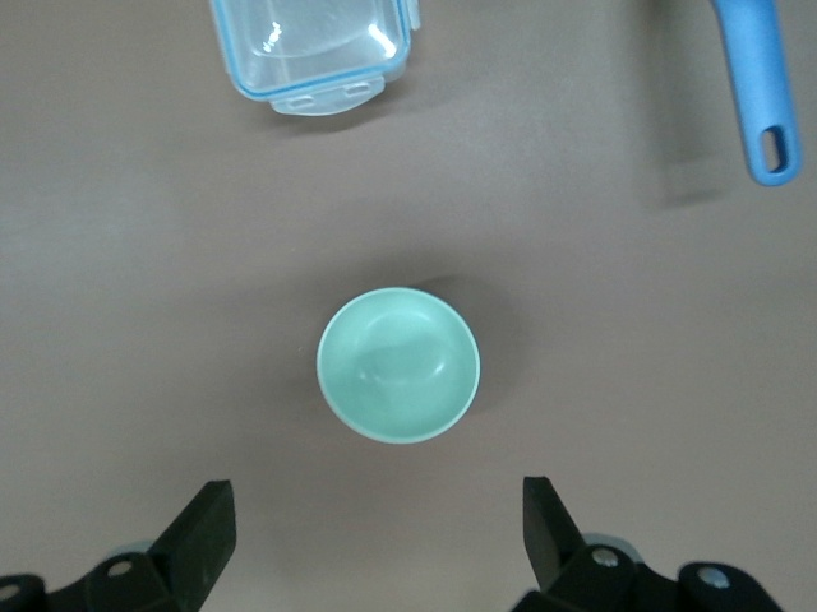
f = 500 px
Is the gripper pointing at the green bowl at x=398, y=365 tightly enough, meaning within 1 centimetre? (Y/N)
Answer: N
Estimate the camera's range to the green bowl. No need to be exact. Reply in plain English.
Answer: Depth: 45 centimetres.
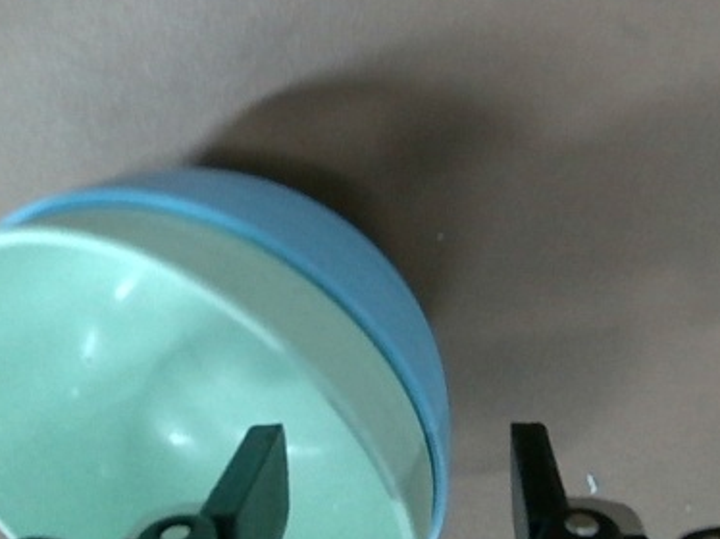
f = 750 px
Is the gripper pointing at the green bowl at x=93, y=380 tightly enough, meaning within 4 centimetres? (Y/N)
Answer: N
Estimate the camera's range to the blue bowl at x=343, y=256. No need to be exact. Reply in plain English.
Answer: Depth: 17 centimetres.
